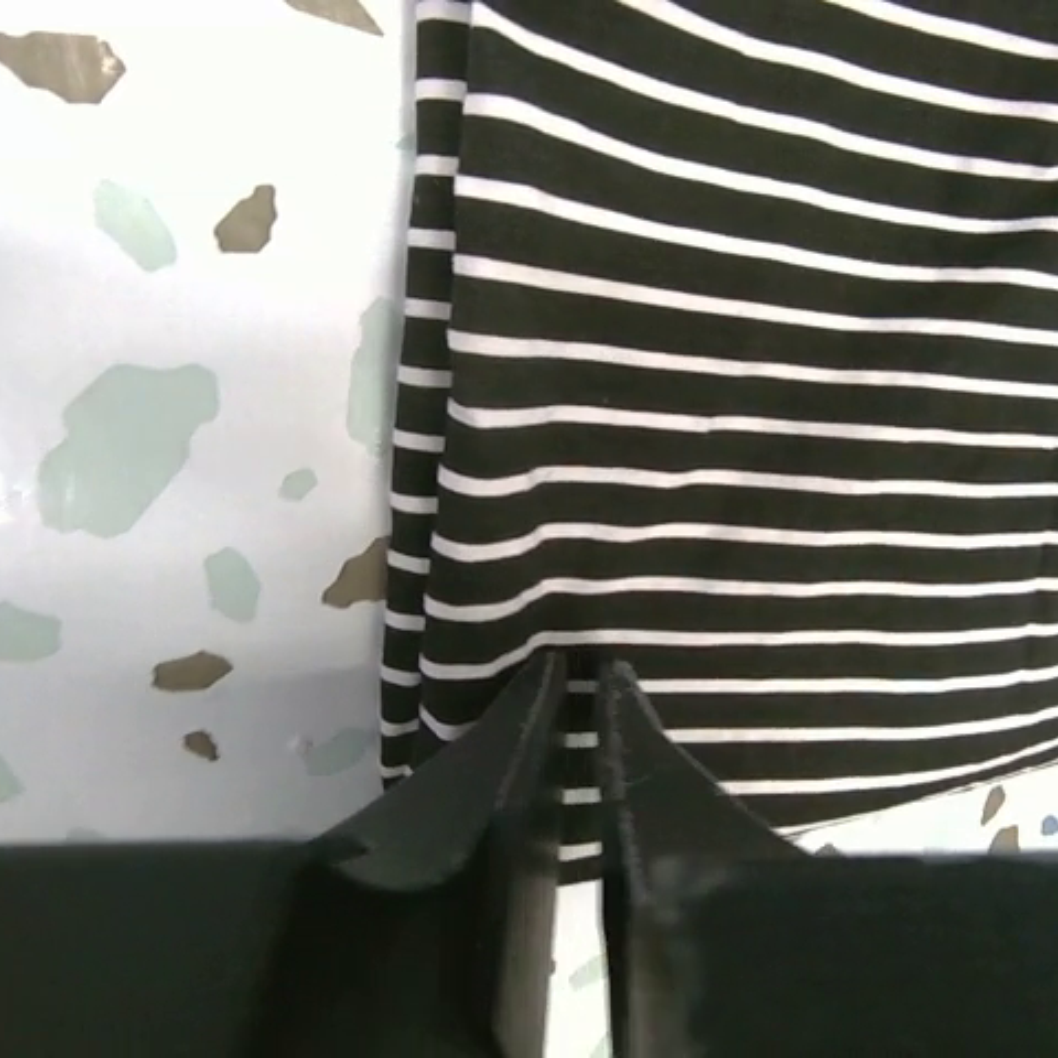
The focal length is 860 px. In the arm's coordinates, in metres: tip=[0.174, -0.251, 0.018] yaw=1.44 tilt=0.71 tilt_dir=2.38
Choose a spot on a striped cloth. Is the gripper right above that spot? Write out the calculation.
Striped cloth: pixel (856, 340)
Spot straight below the gripper: (579, 678)
Offset right in the picture ≈ 0.058 m
Offset up in the picture ≈ 0.056 m
Picture right, in the arm's axes = (cos(yaw), sin(yaw)) = (cos(1.44), sin(1.44)) = (0.130, 0.991)
Picture up, in the arm's axes = (-sin(yaw), cos(yaw)) = (-0.991, 0.130)
Move = offset right × picture right + offset up × picture up = 0.058 × (0.130, 0.991) + 0.056 × (-0.991, 0.130) = (-0.048, 0.065) m
Target = tip + move = (0.174, -0.251) + (-0.048, 0.065) = (0.126, -0.186) m
Distance to move = √((-0.048)² + 0.065²) = 0.081 m
Lined up (within 0.02 m)? 0.081 ≥ 0.02, so no
